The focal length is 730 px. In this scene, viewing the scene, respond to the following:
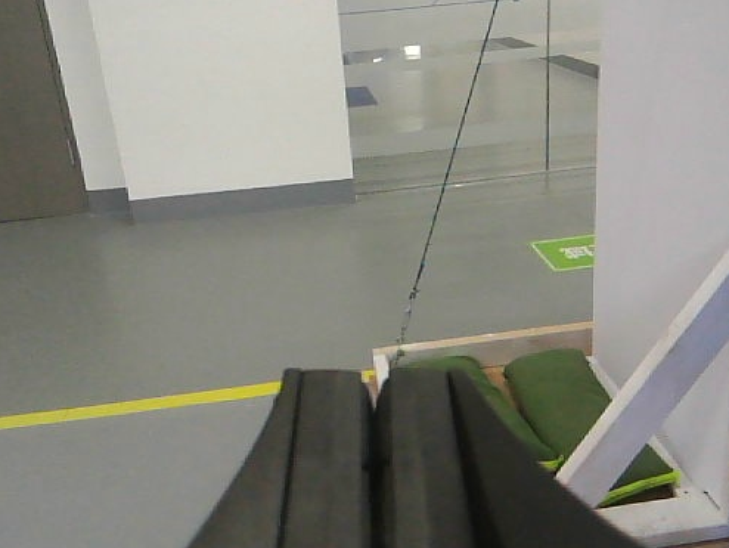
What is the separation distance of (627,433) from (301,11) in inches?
89.17

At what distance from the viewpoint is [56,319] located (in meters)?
2.351

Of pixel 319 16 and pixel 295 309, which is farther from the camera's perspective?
pixel 319 16

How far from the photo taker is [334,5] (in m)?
2.888

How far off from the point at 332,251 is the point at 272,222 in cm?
45.4

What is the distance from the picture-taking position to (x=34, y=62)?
3.101 meters

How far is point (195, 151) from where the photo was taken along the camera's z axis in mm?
3062

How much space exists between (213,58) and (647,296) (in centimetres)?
210.7

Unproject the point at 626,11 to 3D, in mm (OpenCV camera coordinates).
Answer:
(494, -496, 1352)

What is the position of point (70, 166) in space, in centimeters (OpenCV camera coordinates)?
(-131.7, -48.4, 327.4)

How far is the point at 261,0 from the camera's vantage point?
112.90 inches

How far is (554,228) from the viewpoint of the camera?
270.3 cm

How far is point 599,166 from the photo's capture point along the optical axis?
5.147 feet

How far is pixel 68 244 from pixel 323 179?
1077 mm

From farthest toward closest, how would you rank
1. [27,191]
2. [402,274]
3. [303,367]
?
[27,191], [402,274], [303,367]

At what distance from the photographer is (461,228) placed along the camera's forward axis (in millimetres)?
2795

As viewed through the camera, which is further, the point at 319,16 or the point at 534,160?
the point at 534,160

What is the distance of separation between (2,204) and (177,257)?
44.39 inches

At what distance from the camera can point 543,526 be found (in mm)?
82

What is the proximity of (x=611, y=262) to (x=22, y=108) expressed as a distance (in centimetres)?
265.6

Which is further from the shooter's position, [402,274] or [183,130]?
[183,130]

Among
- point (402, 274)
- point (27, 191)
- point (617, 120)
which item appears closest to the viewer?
point (617, 120)

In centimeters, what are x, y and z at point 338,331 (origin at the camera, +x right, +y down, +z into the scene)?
(-7.4, 16.5, 211.2)
